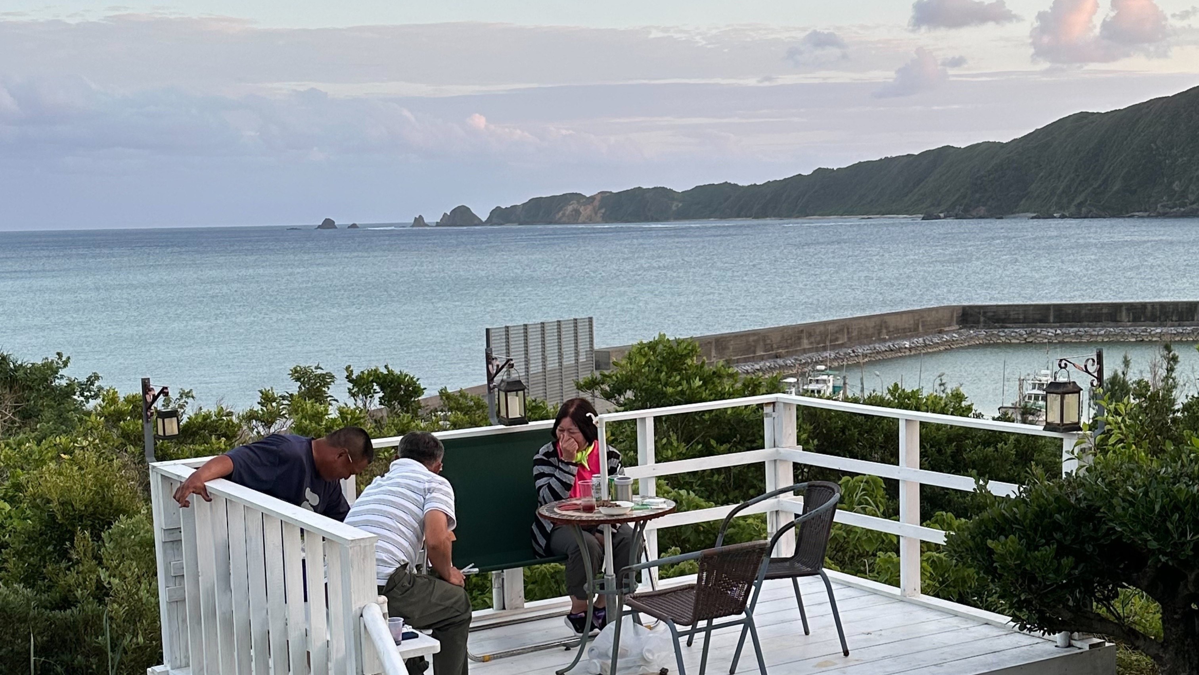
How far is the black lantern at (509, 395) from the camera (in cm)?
523.0
